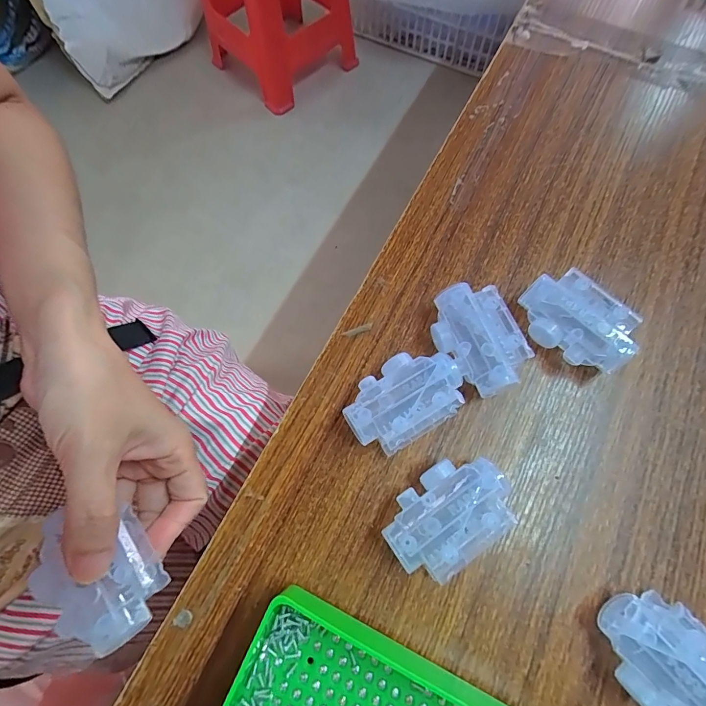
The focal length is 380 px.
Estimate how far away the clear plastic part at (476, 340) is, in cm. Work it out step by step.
Edge pixels: (448, 287), (507, 387)
True span: about 7.2 cm
Span in the image = sqrt((507 - 448)^2 + (387 - 287)^2) = 116 px
Depth = focal length * true span / span in the image = 380 * 7.2 / 116 = 23.6 cm
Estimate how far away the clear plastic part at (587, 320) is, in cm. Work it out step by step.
Edge pixels: (529, 286), (628, 360)
True span: about 7.7 cm
Span in the image = sqrt((628 - 529)^2 + (360 - 286)^2) = 124 px
Depth = focal length * true span / span in the image = 380 * 7.7 / 124 = 23.6 cm
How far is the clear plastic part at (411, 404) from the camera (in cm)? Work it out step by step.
Edge pixels: (352, 430), (456, 363)
True span: about 7.4 cm
Span in the image = sqrt((456 - 352)^2 + (430 - 363)^2) = 124 px
Depth = focal length * true span / span in the image = 380 * 7.4 / 124 = 22.7 cm
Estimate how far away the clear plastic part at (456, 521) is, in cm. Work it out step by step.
Edge pixels: (396, 558), (503, 474)
True span: about 7.3 cm
Span in the image = sqrt((503 - 396)^2 + (558 - 474)^2) = 136 px
Depth = focal length * true span / span in the image = 380 * 7.3 / 136 = 20.4 cm
